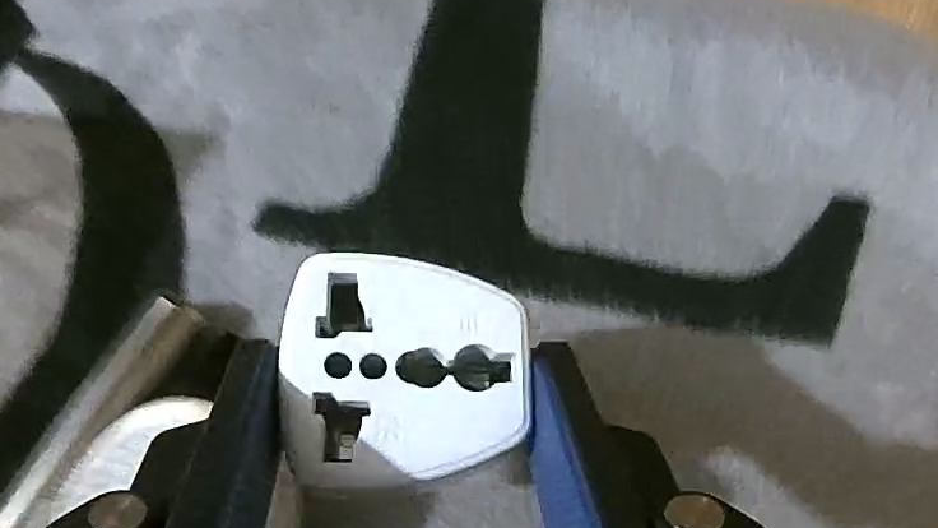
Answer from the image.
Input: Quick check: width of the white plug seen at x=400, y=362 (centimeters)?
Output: 3.7 centimeters
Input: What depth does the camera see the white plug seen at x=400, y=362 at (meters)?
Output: 0.115 meters
